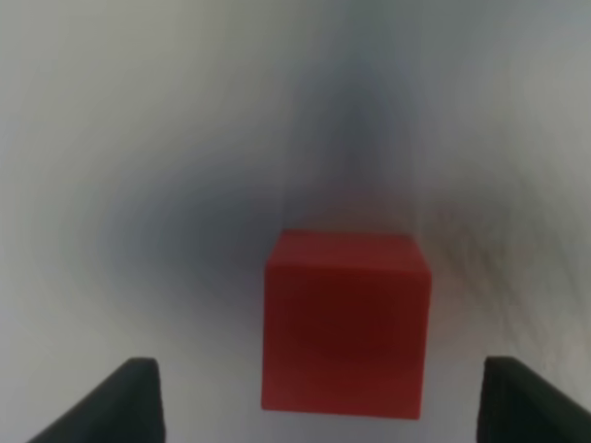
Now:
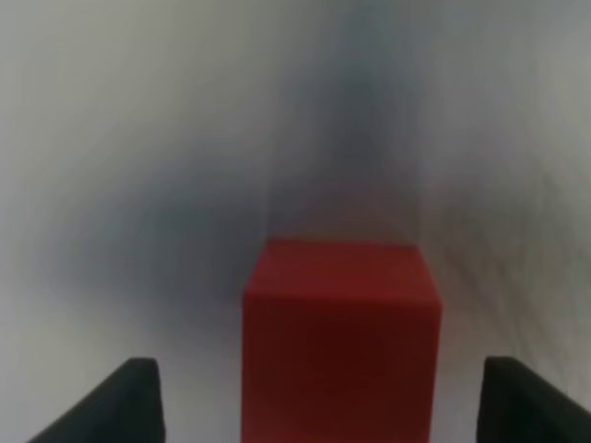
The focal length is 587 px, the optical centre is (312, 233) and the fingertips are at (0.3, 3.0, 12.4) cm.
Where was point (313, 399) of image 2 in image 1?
[324, 356]
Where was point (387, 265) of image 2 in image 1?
[387, 250]
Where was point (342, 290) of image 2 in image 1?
[348, 264]
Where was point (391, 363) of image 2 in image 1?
[389, 326]
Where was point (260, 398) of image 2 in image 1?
[278, 355]
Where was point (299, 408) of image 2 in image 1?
[311, 364]
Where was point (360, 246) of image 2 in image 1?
[363, 237]
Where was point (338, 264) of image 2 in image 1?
[344, 248]
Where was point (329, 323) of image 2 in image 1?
[338, 290]
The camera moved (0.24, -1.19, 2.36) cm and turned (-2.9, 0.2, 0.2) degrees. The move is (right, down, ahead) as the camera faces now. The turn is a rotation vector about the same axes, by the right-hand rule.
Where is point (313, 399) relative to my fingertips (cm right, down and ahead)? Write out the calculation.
Same point in image 1: (324, 356)
Lens distortion: small
Without the rotation = (324, 356) rotated by (2.9, -0.2, -0.2) degrees = (322, 325)
Disparity in y = 325 - 399 = -74 px
Pixels from centre = 325 - 233 = 92 px
Depth = (focal length * move down - pixels from centre * move ahead) / disparity = (587 * (-1.19) - 92 * 2.36) / (-74) = (-698.53 - 217.12) / (-74) = -915.65 / (-74) = 12.4 cm
Right of the camera = (x - centre x) * depth / focal length = (313 - 312) * 12.4 / 587 = 0.0 cm
Down from the camera = (y - centre y) * depth / focal length = (399 - 233) * 12.4 / 587 = 3.5 cm
Offset = (right, down, depth) - fingertips = (0.0, 3.5, 12.4) - (0.3, 3.0, 12.4) = (-0.3, 0.5, 0.0) cm
Between the fingers? yes
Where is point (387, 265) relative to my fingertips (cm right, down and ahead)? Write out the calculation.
Same point in image 1: (387, 250)
Lens distortion: small
Without the rotation = (387, 250) rotated by (2.9, -0.2, -0.2) degrees = (385, 220)
Disparity in y = 220 - 265 = -45 px
Pixels from centre = 220 - 233 = -13 px
Depth = (focal length * move down - pixels from centre * move ahead) / disparity = (587 * (-1.19) - (-13) * 2.36) / (-45) = (-698.53 - (-30.68)) / (-45) = -667.85 / (-45) = 14.8 cm
Right of the camera = (x - centre x) * depth / focal length = (387 - 312) * 14.8 / 587 = 1.9 cm
Down from the camera = (y - centre y) * depth / focal length = (265 - 233) * 14.8 / 587 = 0.8 cm
Offset = (right, down, depth) - fingertips = (1.9, 0.8, 14.8) - (0.3, 3.0, 12.4) = (1.6, -2.2, 2.4) cm
Between the fingers? no
